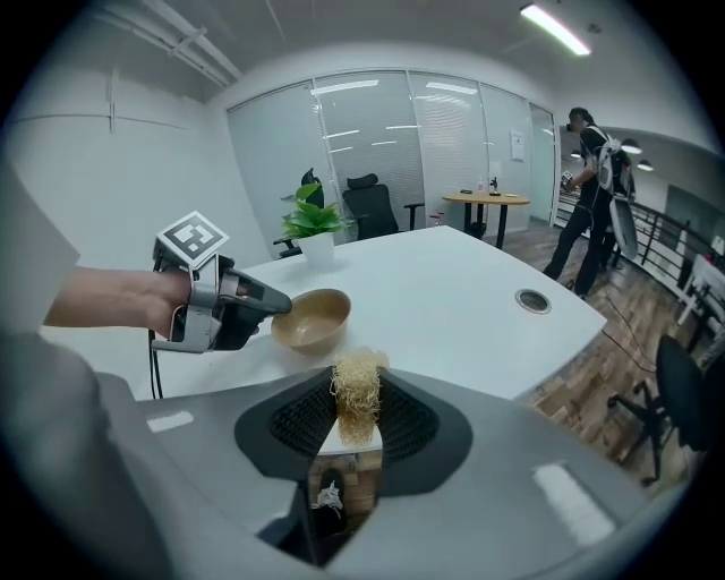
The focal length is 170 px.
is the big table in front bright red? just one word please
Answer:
no
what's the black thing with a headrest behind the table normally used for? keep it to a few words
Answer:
sitting on
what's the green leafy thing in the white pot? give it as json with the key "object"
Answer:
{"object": "potted plant"}
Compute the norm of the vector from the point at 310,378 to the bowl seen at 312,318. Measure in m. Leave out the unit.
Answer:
0.2
